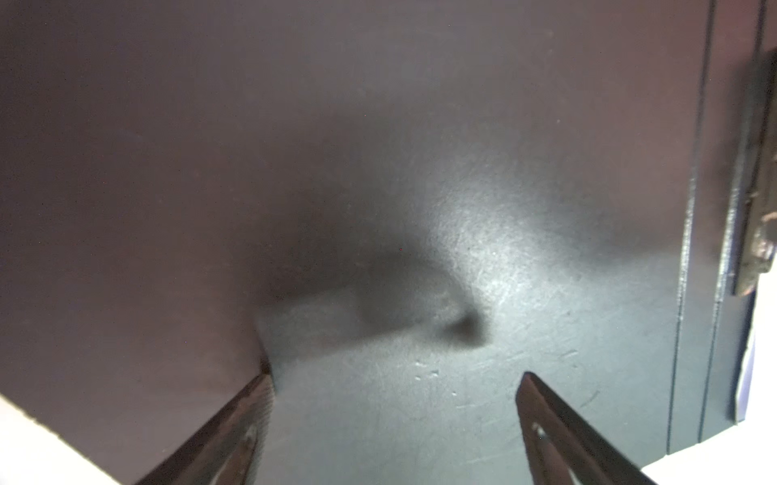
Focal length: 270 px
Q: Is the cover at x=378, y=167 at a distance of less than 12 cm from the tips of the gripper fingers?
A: Yes
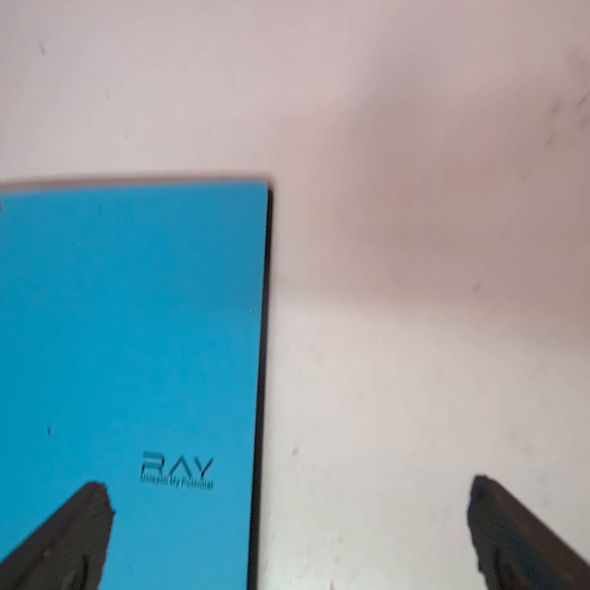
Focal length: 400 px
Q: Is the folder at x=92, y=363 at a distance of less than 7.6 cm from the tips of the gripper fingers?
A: No
